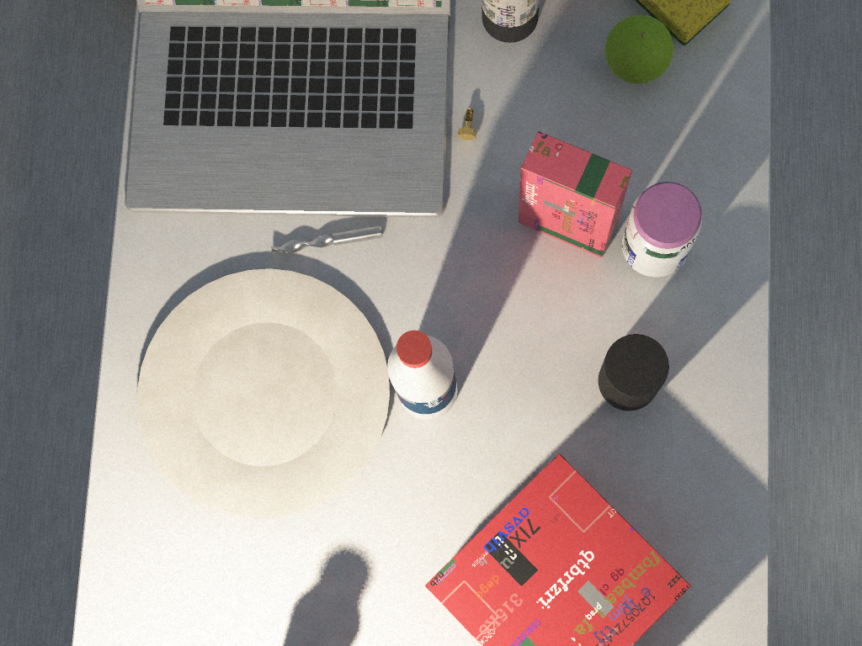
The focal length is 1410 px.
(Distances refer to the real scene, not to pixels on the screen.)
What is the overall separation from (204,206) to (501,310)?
1.073 ft

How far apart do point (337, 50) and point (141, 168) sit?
0.242m

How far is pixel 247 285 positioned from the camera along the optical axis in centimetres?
144.4

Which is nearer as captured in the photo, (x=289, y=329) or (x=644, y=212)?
(x=644, y=212)

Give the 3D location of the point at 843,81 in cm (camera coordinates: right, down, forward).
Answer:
(71.1, -41.8, 243.3)

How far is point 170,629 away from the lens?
1389mm

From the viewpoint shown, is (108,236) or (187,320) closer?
(187,320)

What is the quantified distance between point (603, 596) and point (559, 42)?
585 mm

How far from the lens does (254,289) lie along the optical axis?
144.4cm

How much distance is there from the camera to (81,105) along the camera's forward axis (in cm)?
249.4

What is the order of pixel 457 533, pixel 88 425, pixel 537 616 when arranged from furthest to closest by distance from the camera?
pixel 88 425
pixel 457 533
pixel 537 616

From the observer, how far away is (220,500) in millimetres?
1400

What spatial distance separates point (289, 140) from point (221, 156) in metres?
0.073

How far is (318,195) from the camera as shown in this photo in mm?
1461

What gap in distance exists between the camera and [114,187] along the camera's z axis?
2459 mm

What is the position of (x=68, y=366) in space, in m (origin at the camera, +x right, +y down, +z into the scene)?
(-0.616, 0.074, 2.397)

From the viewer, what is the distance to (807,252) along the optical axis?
7.789 ft
